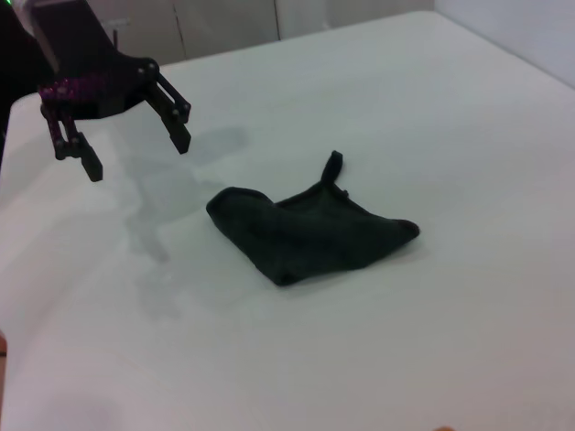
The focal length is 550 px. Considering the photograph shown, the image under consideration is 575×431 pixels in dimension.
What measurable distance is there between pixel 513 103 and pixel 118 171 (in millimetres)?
413

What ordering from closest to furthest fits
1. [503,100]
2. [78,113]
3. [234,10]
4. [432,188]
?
[78,113] < [432,188] < [503,100] < [234,10]

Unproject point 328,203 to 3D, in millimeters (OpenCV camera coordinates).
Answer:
(34, -10, 464)

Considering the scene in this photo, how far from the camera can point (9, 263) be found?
1.487 ft

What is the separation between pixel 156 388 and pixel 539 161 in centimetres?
38.2

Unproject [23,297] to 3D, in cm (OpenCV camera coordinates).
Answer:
(-19.8, 6.2, 42.2)

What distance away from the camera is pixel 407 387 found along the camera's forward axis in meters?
0.339

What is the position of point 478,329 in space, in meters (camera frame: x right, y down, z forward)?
(0.126, 0.076, 0.368)

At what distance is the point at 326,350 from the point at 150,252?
0.565ft

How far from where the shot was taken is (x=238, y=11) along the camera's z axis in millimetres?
1633

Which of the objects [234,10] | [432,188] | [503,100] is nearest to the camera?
[432,188]

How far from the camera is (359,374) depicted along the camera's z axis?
1.142ft

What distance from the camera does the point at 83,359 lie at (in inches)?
14.70

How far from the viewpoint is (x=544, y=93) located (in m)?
0.601

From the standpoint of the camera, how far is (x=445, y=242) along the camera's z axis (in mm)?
433

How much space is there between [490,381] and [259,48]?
55.6cm

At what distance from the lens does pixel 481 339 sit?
1.188 feet

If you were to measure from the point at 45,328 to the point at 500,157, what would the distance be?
1.344ft

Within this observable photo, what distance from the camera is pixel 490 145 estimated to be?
532 millimetres

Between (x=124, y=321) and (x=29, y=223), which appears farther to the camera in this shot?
(x=29, y=223)

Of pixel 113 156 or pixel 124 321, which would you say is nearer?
pixel 124 321

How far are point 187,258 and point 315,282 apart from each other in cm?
10.6

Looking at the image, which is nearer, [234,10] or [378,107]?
[378,107]
